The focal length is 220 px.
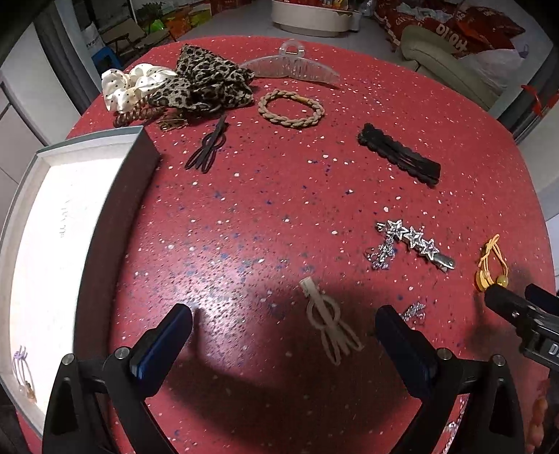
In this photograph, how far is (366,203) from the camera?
0.150 meters

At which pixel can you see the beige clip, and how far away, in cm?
(329,322), 11.8 cm

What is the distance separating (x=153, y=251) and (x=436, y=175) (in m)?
0.229

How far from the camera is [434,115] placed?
211 mm

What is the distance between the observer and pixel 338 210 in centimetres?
14.7

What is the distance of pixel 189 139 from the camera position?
169 millimetres

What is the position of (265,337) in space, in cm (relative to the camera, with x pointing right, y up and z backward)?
(-0.8, -6.2, -11.4)

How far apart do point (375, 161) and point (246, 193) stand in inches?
4.23

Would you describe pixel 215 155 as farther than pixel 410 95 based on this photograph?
No

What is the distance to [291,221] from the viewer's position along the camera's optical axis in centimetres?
14.3

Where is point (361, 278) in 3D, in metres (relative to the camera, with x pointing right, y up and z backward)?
(0.051, -0.031, -0.129)

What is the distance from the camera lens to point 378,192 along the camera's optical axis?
155 mm

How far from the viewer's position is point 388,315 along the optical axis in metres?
0.093

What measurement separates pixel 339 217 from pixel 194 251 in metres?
0.096

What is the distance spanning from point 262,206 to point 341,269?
6.4 cm

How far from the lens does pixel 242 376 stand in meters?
0.105

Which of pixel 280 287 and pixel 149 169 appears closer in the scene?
pixel 280 287

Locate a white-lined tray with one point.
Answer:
(56, 248)

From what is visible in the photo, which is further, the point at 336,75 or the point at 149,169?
the point at 336,75
